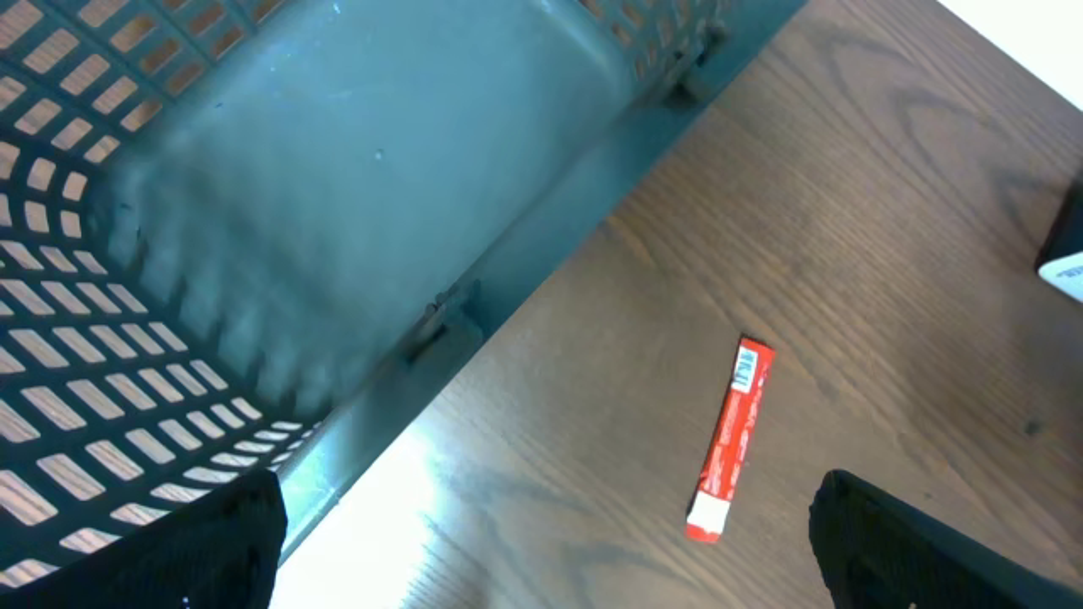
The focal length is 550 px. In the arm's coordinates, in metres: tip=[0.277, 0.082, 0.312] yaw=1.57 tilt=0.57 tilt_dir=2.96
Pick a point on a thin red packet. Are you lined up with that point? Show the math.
Thin red packet: pixel (735, 428)
Spot straight below the gripper: (492, 394)
Gap right in the picture ~ 0.189 m
Gap up in the picture ~ -0.026 m
Picture right, in the arm's axes = (cos(yaw), sin(yaw)) = (cos(1.57), sin(1.57)) = (0.001, 1.000)
Picture up, in the arm's axes = (-sin(yaw), cos(yaw)) = (-1.000, 0.001)
Move = gap right * picture right + gap up * picture up = 0.189 * (0.001, 1.000) + (-0.026) * (-1.000, 0.001) = (0.026, 0.189) m
Goal = tip + move = (0.277, 0.082) + (0.026, 0.189) = (0.303, 0.271) m
Length of the move = sqrt(0.026**2 + 0.189**2) = 0.191 m
Lined up (within 0.02 m)? 0.191 >= 0.02, so no
